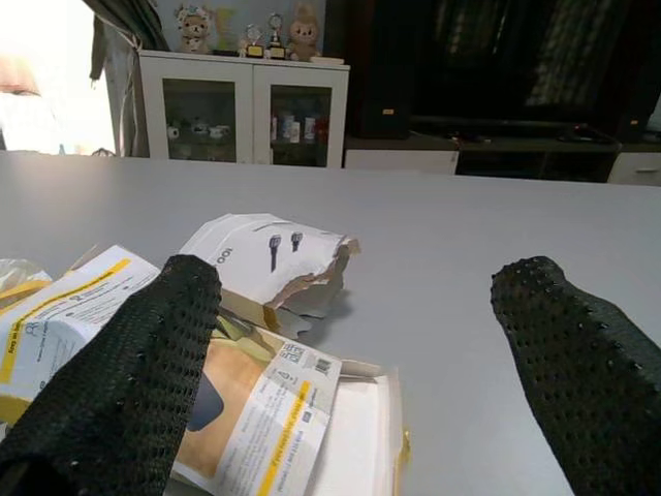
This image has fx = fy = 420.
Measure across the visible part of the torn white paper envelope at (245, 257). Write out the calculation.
Real size ≈ 11.5 cm
Edges: (192, 236), (336, 294)
Size in pixels = sqrt((336 - 192)^2 + (294 - 236)^2) = 155 px
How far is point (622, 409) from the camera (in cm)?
6.2
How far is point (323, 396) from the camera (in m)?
0.182
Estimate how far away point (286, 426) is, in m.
0.159
